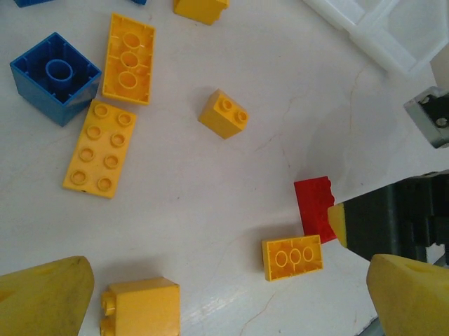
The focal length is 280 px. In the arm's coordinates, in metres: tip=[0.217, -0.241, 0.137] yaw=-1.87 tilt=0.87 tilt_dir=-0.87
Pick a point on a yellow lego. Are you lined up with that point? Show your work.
Yellow lego: at (140, 306)
Where the gripper would land, going straight down: (136, 253)
Offset right in the image: about -0.004 m
Offset up in the image: about -0.028 m
Image right, in the arm's axes = (cos(yaw), sin(yaw)) = (cos(-1.87), sin(-1.87)) = (-0.295, -0.956)
Image up, in the arm's axes = (-sin(yaw), cos(yaw)) = (0.956, -0.295)
Move = offset right * image right + offset up * image up = -0.004 * (-0.295, -0.956) + (-0.028) * (0.956, -0.295) = (-0.026, 0.012) m
Goal = tip + move = (0.217, -0.241) + (-0.026, 0.012) = (0.191, -0.229) m
Length of the move = sqrt((-0.026)^2 + 0.012^2) = 0.029 m
Lined up (within 0.02 m)? 0.029 >= 0.02, so no
